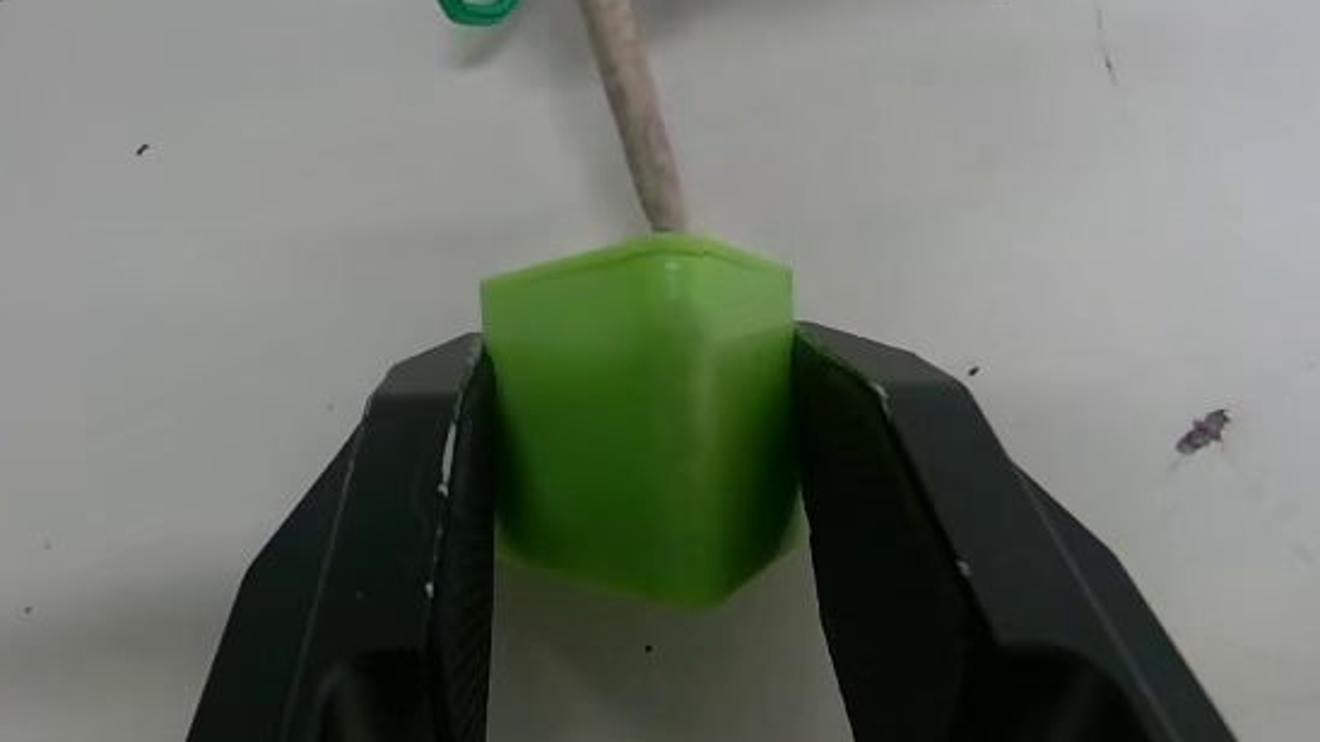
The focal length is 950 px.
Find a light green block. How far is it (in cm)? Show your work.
Position in the image: (641, 408)
Edges: (637, 239), (641, 596)
Span in the image = √((641 - 637)² + (596 - 239)²) = 357 px
True span ≈ 3.1 cm
Depth = focal length · true span / span in the image = 950 · 3.1 / 357 = 8.2 cm
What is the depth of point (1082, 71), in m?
0.11
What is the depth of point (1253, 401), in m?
0.10
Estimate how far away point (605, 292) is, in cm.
8.3
